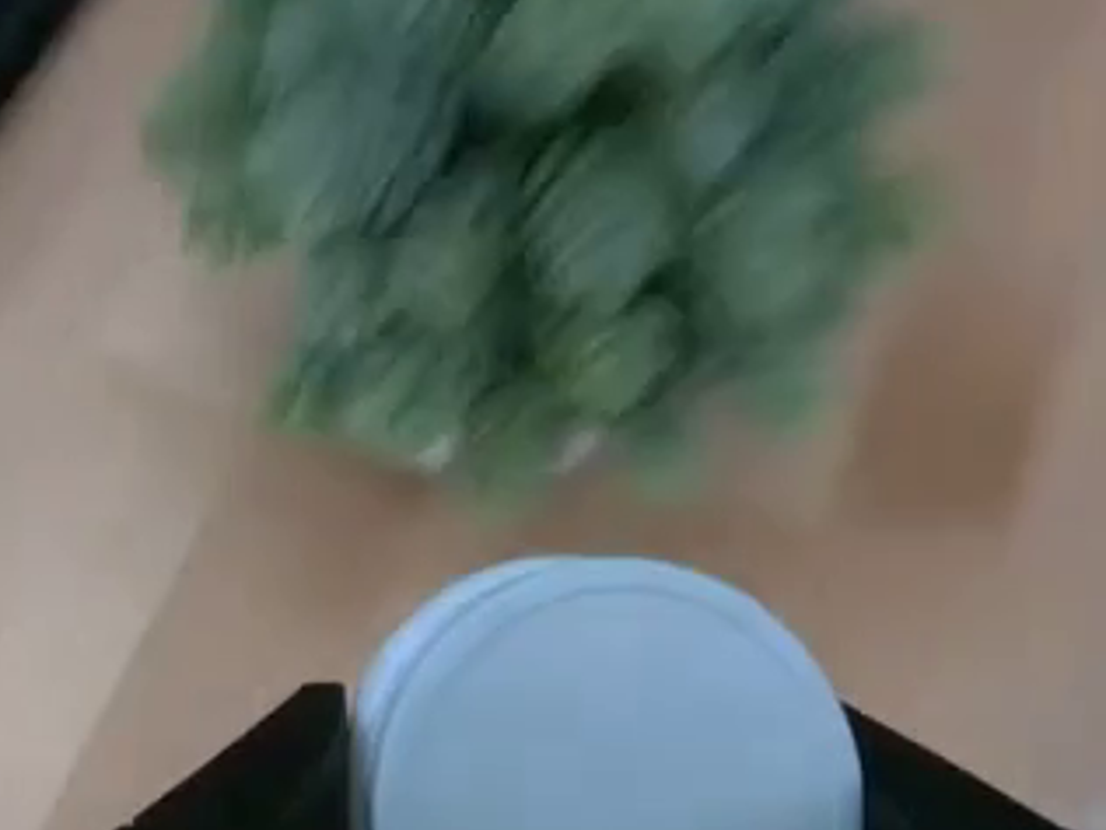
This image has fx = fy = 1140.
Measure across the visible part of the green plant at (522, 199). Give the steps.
Physical size ~ 13.3 cm
Edges: (180, 199), (911, 199)
Apparent size = 911 - 180 = 731 px
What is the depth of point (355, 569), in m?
0.273
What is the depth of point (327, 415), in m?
0.205
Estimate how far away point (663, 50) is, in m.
0.168
